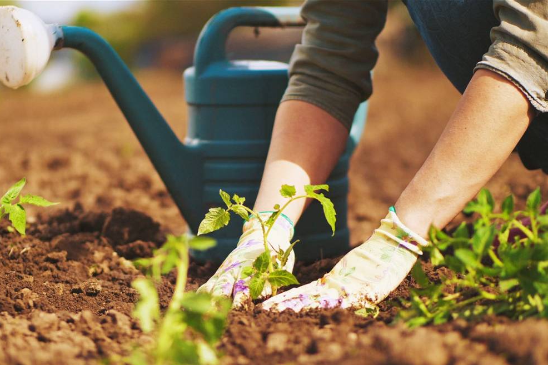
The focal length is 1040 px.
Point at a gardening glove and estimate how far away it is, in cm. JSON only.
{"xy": [359, 273], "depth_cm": 116.9}
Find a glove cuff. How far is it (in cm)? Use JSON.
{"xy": [400, 233], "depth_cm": 116.6}
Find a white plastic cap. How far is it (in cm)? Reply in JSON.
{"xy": [18, 44], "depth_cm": 119.0}
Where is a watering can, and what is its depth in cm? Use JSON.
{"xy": [212, 116], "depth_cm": 145.5}
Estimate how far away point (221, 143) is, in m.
1.45
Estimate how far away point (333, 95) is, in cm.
135.7
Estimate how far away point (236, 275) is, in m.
1.18
